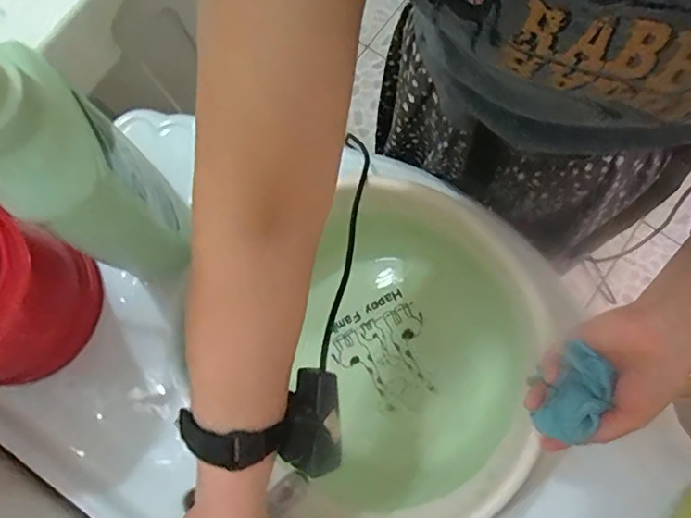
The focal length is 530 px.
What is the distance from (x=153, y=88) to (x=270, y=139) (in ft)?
1.76

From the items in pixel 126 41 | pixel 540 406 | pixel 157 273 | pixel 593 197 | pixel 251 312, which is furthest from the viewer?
pixel 126 41

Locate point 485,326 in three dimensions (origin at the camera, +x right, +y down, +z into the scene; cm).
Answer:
(15.3, 7.4, 56.3)

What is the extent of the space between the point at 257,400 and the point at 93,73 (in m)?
0.49

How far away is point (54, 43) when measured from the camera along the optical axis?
1.882 ft

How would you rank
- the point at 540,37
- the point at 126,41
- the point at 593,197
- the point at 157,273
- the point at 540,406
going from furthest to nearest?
the point at 126,41, the point at 157,273, the point at 593,197, the point at 540,406, the point at 540,37

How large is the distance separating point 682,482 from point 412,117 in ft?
1.46

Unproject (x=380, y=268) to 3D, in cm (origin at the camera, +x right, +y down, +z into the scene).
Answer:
(4.0, 1.1, 58.8)

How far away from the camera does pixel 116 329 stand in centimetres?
56.9

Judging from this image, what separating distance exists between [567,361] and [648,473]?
22.7 centimetres

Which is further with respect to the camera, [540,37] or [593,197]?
[593,197]

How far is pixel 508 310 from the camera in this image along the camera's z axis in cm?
55.5

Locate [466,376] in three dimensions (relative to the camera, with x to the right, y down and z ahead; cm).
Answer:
(13.2, 12.9, 56.2)

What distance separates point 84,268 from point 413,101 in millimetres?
359

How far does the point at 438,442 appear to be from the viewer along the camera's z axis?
1.820 ft

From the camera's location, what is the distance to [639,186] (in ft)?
1.55

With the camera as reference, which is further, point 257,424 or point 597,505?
point 597,505

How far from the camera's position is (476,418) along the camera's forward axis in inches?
21.54

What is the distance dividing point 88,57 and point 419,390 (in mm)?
525

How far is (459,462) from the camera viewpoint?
539 millimetres

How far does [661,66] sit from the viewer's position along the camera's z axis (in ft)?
0.80

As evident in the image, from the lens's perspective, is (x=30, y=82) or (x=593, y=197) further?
(x=593, y=197)

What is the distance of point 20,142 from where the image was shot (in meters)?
0.34
